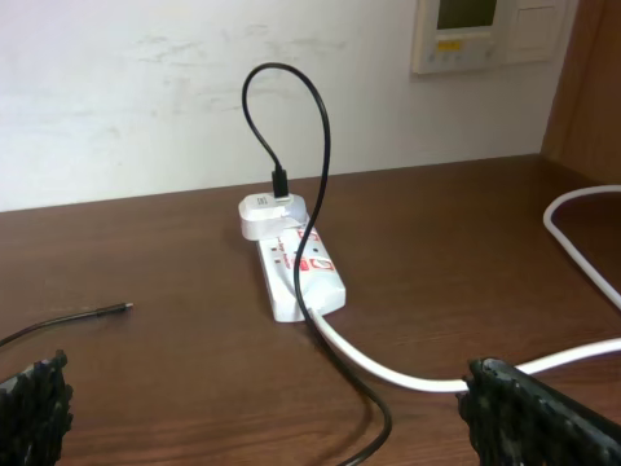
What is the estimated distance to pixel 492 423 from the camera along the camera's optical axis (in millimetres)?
88

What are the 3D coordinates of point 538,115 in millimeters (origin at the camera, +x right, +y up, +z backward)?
(357, 185, -695)

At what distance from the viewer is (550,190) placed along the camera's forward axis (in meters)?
0.598

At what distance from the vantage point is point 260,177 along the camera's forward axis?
62.8cm

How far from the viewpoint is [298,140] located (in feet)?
2.015

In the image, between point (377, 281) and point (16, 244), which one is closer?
point (377, 281)

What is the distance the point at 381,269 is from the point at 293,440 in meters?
0.208

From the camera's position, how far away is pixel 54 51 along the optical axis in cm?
47.7

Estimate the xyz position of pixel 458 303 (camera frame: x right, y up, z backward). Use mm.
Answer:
(130, -63, -388)

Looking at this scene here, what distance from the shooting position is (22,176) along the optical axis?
0.536 meters

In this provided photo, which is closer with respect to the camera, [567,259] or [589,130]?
[567,259]

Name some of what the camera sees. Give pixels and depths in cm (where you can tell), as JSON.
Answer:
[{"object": "wall panel", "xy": [492, 31], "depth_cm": 59.5}, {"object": "socket", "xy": [305, 264], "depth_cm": 39.1}, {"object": "charger cable", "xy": [327, 145]}]

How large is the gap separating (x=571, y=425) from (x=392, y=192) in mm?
540

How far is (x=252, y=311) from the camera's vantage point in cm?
37.4

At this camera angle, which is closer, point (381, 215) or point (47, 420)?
point (47, 420)

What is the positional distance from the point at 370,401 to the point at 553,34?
1.958 ft

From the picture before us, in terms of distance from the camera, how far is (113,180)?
1.874ft

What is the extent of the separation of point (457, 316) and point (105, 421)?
28.8 cm
